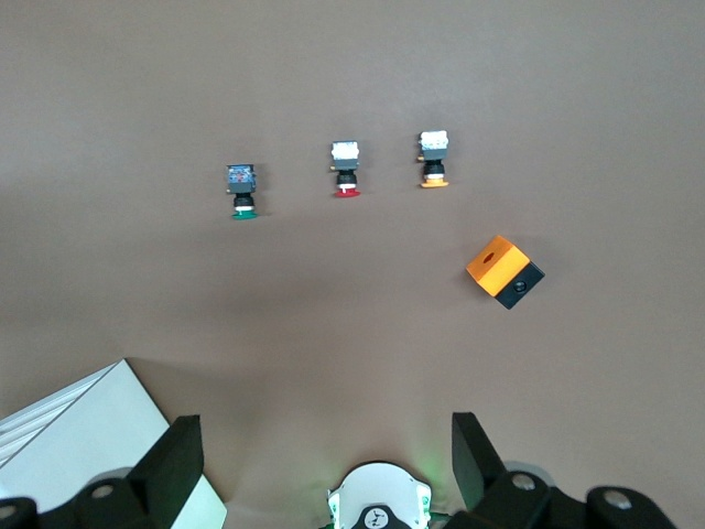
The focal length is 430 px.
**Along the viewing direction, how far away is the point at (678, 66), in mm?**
579 millimeters

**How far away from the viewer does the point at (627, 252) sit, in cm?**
65.4 centimeters

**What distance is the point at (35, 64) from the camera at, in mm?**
596 millimeters

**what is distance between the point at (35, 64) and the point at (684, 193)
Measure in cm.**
95.6 centimeters

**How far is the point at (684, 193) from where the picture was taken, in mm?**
627 millimeters

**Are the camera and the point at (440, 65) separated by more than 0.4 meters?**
yep

